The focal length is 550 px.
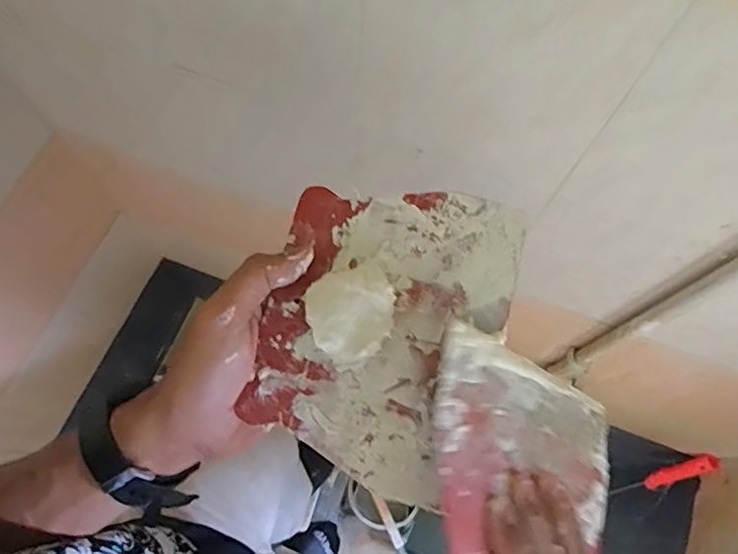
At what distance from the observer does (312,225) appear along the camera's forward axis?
317 millimetres

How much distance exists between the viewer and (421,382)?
295mm

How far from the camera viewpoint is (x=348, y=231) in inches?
12.48

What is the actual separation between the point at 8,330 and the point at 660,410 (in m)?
1.13

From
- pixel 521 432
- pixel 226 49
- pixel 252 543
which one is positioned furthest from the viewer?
pixel 226 49

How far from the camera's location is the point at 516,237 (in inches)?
12.73

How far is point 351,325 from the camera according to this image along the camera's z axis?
0.29 metres

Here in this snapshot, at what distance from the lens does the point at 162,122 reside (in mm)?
771

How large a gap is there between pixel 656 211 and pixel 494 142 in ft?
0.51

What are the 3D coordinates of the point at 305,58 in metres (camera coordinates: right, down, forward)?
(-0.058, -0.201, 0.504)

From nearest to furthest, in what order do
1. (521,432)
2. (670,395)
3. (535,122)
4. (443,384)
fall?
(443,384) < (521,432) < (535,122) < (670,395)

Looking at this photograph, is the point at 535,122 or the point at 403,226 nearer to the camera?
the point at 403,226

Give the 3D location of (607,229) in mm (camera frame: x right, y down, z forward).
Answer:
(233, -47, 535)

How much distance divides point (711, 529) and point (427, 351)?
1.09 meters

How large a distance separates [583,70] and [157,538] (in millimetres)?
451

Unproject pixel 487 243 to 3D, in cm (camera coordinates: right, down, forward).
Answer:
(6.9, -1.9, 32.0)

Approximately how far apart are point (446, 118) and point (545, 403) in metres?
0.27

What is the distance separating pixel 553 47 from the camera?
373 mm

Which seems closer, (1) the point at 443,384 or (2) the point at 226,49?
(1) the point at 443,384

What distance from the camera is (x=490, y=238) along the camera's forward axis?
32.1 centimetres

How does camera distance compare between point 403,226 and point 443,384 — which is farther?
point 403,226

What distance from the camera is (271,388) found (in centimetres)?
28.9

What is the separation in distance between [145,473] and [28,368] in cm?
79.0
